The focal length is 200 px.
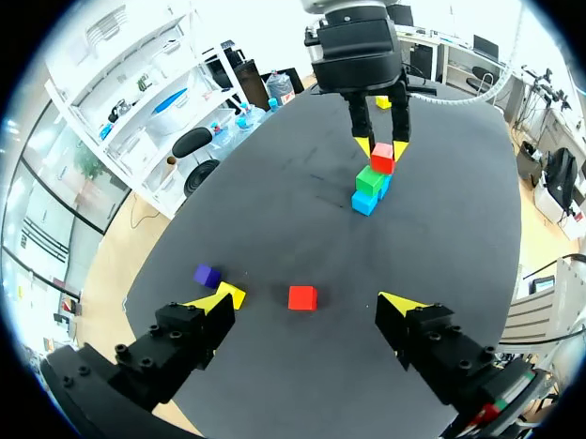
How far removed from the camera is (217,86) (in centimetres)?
147.2

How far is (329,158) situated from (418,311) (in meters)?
0.349

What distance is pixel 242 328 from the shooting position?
25.6 centimetres

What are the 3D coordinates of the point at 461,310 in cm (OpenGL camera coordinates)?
(22.9, -12.6, -17.4)

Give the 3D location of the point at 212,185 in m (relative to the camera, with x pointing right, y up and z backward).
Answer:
(-0.190, 0.081, -0.435)

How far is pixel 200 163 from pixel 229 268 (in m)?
1.124

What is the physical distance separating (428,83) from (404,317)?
0.802 meters

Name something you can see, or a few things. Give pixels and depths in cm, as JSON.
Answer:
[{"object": "red cube", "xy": [382, 158], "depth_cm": 22.8}]

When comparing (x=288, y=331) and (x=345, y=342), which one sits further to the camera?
(x=288, y=331)

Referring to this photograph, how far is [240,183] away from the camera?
1.340 feet

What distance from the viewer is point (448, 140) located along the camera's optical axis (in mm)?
318

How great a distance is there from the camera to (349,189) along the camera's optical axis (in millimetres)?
325

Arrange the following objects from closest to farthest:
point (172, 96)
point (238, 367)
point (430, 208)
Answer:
point (238, 367), point (430, 208), point (172, 96)

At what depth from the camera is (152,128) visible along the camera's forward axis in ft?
3.878

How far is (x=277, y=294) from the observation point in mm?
271

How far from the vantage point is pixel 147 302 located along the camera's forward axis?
1.075ft

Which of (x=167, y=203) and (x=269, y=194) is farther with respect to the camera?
(x=167, y=203)

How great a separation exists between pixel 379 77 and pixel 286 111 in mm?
463
